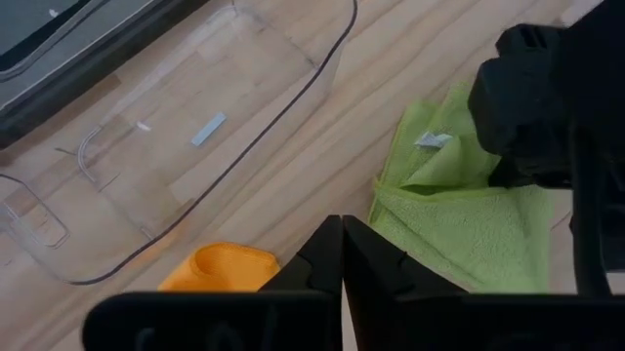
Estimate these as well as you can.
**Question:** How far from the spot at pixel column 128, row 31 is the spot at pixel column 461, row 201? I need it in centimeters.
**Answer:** 35.6cm

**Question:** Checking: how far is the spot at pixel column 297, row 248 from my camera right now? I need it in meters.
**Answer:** 0.282m

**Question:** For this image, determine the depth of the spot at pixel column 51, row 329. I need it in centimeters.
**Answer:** 27.1cm

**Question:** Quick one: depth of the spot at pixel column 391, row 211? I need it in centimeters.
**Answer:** 28.6cm

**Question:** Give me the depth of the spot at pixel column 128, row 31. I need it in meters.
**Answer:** 0.308m

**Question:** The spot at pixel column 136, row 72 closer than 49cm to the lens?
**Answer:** yep

